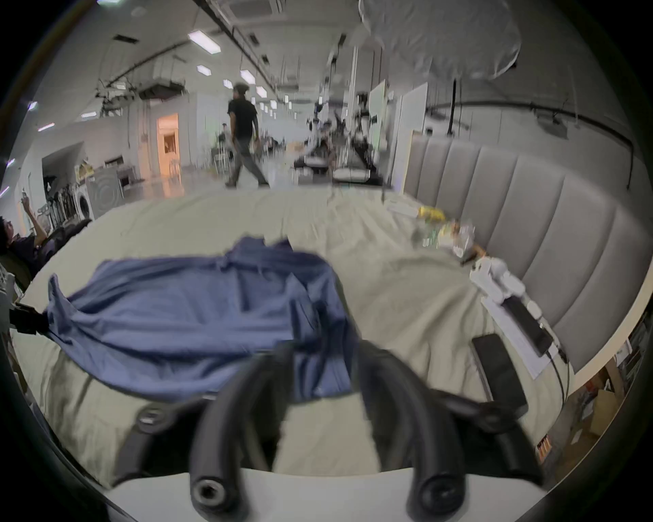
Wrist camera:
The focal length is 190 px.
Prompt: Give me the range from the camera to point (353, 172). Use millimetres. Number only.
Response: 2415

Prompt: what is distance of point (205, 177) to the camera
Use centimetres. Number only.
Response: 393.9

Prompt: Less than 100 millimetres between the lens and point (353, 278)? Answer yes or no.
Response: No.

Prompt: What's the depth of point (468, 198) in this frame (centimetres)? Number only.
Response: 52.6

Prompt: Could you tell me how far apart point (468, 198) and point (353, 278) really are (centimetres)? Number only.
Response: 52.8

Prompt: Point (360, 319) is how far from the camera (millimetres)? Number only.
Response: 279

